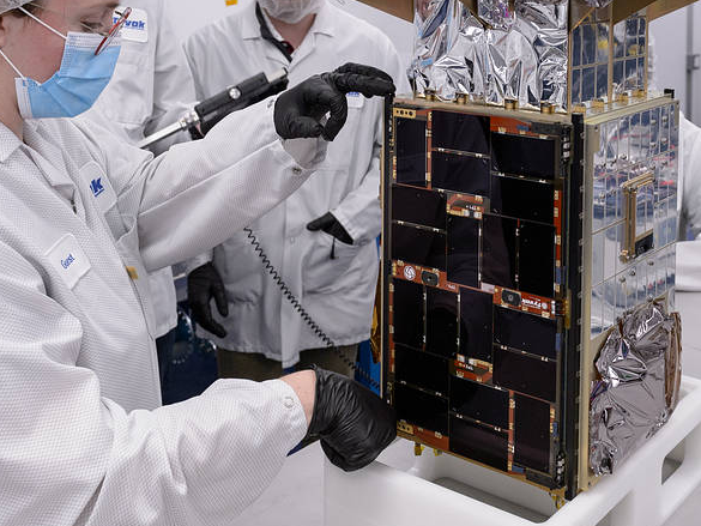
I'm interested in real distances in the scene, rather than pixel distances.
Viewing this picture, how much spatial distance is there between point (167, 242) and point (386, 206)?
41 cm

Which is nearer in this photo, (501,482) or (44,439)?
(44,439)

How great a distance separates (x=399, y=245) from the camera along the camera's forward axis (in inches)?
44.1

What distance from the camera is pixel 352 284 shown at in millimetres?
2444

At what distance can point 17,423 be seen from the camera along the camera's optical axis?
0.89m

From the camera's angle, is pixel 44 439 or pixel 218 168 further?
pixel 218 168

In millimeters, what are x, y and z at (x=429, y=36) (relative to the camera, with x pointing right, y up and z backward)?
(85, 244, -1064)

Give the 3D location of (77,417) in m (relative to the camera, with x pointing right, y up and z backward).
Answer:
(-0.26, -0.14, -0.91)

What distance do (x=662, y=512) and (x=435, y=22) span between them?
0.63 m

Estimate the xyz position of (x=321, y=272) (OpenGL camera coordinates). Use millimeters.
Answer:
(-71, -23, -2404)

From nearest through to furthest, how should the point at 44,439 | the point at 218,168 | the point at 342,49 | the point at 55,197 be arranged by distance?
the point at 44,439, the point at 55,197, the point at 218,168, the point at 342,49

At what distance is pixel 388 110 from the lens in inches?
42.7

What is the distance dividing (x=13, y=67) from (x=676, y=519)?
936mm

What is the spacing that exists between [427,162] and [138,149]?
601 mm

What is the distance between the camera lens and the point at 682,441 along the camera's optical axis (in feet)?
4.20

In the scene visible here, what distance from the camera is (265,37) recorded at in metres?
2.42

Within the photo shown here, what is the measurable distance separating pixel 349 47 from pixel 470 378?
4.87 feet

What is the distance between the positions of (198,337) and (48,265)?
7.97 feet

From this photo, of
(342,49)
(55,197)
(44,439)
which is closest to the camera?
(44,439)

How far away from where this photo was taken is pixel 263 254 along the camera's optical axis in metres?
2.38

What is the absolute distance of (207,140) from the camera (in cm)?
136

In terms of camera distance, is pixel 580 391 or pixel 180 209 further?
pixel 180 209

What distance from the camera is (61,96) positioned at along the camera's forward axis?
1.10m
